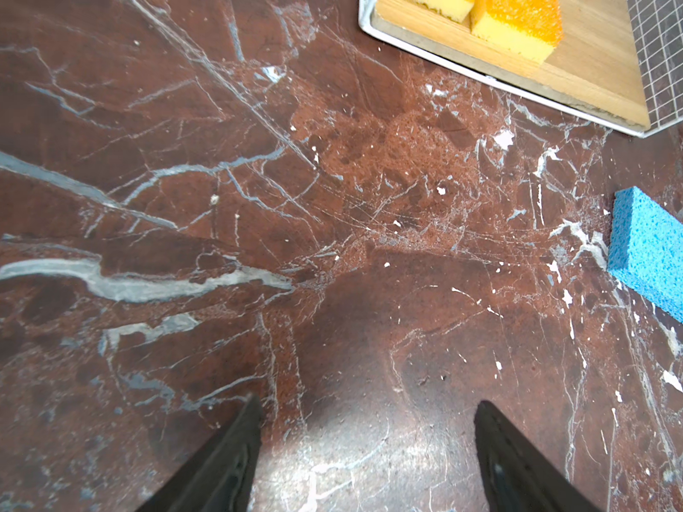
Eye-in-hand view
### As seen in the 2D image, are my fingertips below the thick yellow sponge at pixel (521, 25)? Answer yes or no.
Yes.

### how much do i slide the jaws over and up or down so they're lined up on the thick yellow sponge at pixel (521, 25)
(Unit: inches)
4.5 right, 5.2 up

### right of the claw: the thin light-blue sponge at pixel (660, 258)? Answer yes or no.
Yes.

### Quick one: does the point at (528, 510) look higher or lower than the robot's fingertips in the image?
Lower.

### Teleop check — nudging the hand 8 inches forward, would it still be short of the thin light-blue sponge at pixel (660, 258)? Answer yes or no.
No.

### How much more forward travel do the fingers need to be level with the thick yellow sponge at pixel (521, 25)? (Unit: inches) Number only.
7.6

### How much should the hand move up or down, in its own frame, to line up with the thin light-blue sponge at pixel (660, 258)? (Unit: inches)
1.0 down

